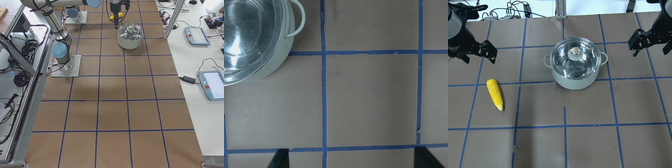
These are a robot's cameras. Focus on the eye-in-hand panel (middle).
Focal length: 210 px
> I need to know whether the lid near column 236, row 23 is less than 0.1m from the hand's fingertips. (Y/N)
N.
